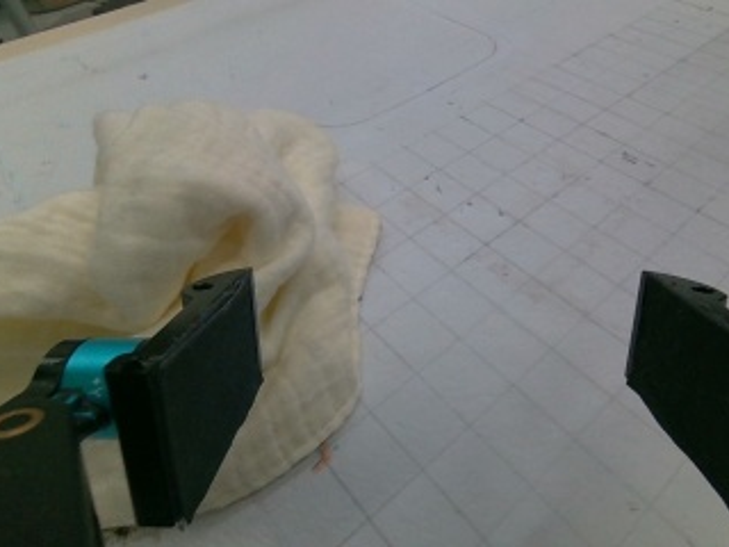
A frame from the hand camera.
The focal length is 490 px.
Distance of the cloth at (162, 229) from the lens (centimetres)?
It's about 13cm away.
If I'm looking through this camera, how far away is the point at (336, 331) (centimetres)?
The depth is 16cm.
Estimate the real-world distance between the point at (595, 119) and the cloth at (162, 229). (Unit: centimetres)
I get 23cm.
